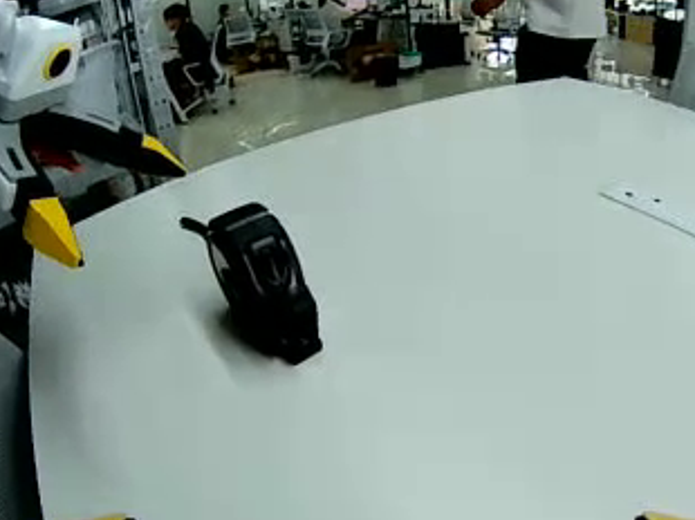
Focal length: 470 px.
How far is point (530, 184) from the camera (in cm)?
50.3
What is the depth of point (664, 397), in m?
0.25
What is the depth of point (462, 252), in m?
0.40
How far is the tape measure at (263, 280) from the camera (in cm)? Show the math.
True size ≈ 10.8 cm
Edges: (225, 212), (305, 355)
Size in the image = √((305 − 225)² + (355 − 212)²) = 164 px
Distance = focal length × true size ÷ size in the image = 470 × 10.8 ÷ 164 = 31.0 cm
